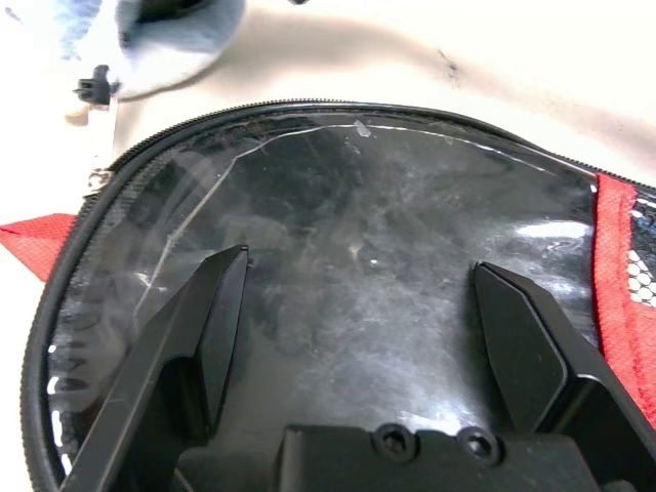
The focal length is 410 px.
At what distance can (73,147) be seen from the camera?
16.6 cm

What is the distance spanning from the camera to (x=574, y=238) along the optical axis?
0.147 metres

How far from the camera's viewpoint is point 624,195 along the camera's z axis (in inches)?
6.06

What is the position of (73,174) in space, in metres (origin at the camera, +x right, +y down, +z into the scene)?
(-0.102, -0.029, 0.160)

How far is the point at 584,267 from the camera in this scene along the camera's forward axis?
144 mm

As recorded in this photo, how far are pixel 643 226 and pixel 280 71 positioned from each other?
17.2 centimetres

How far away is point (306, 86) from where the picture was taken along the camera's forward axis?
0.199m

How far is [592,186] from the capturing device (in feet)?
0.513

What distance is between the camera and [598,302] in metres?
0.139

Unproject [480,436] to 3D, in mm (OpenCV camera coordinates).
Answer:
(22, 28, 59)

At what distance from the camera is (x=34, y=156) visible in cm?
16.4

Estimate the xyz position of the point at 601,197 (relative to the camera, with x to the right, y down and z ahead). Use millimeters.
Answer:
(105, -20, 154)

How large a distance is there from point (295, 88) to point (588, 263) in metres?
0.148

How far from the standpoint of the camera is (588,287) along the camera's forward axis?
0.465 ft
